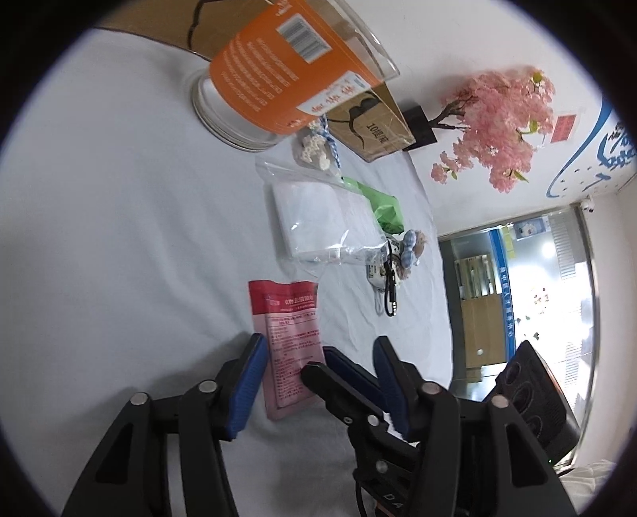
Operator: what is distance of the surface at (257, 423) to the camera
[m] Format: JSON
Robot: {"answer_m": 0.108}
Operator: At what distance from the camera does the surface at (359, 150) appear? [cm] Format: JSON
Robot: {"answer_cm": 28.2}
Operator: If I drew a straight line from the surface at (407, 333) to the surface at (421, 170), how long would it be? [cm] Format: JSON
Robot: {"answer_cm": 87.3}
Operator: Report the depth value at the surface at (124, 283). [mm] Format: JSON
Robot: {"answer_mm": 74}
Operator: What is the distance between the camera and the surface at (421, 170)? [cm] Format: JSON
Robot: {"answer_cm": 91.7}
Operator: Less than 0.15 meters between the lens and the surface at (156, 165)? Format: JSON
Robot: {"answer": true}
